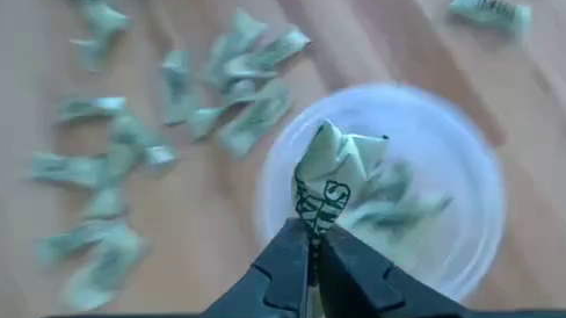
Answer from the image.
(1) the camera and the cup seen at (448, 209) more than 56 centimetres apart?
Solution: no
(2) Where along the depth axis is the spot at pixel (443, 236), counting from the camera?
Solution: about 23.5 centimetres
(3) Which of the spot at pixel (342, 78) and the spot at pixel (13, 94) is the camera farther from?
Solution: the spot at pixel (13, 94)
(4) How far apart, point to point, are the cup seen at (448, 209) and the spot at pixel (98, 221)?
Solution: about 24.2 centimetres
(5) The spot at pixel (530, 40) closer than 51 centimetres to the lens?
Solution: yes
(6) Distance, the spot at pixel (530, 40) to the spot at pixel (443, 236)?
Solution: about 14.6 centimetres
